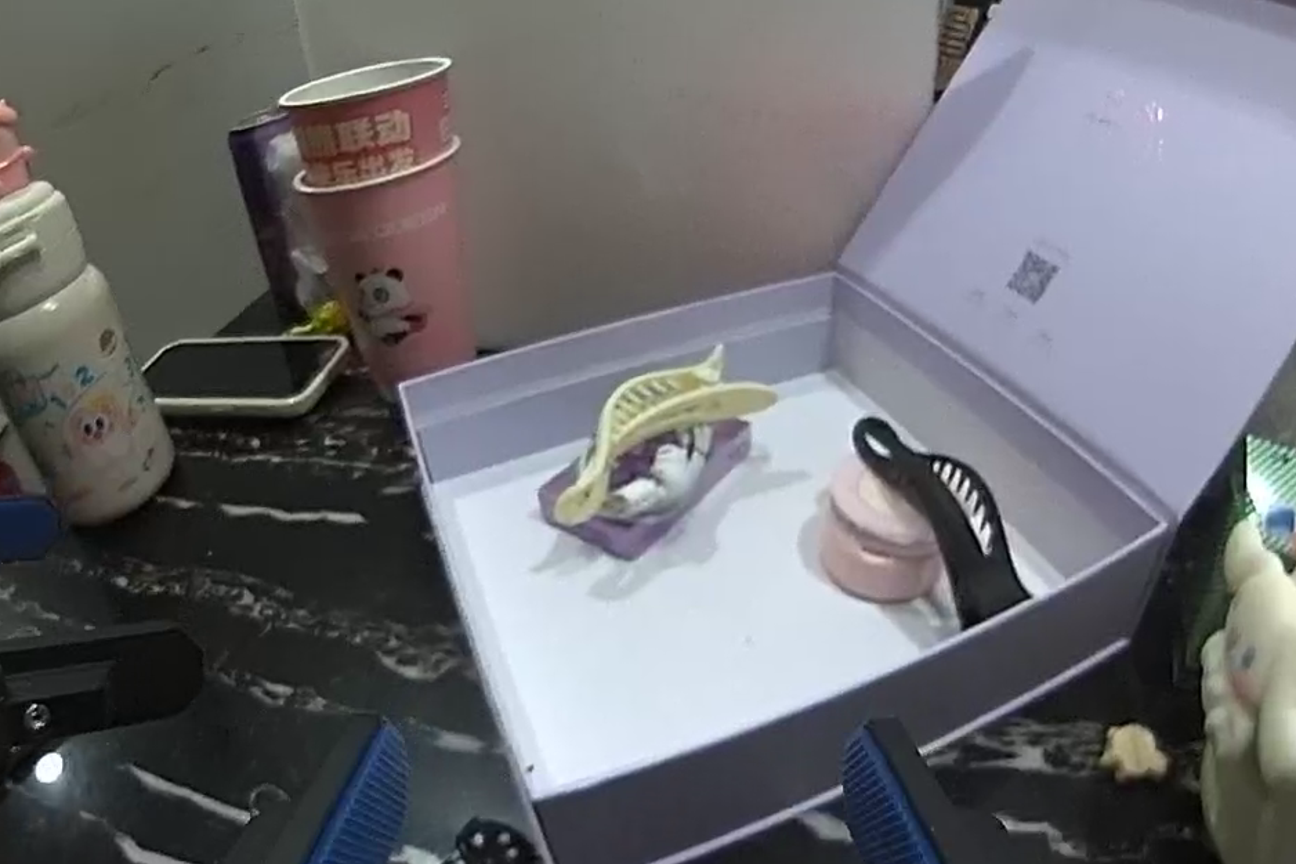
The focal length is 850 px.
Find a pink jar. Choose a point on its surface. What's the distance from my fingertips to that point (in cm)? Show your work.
Where the fingertips would meet: at (634, 736), depth ≈ 12.9 cm
Pink jar: at (865, 546), depth ≈ 29.9 cm
Forward = object depth - fingertip depth = 29.9 - 12.9 = 17.0 cm
Right of the fingertips ≈ 8.5 cm
Down from the fingertips ≈ -2.0 cm
Distance = sqrt(forward^2 + right^2 + down^2) = sqrt(17.0^2 + 8.5^2 + (-2.0)^2) = 19.1 cm
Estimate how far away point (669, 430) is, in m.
0.354
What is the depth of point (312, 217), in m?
0.390
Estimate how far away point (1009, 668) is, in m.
0.248
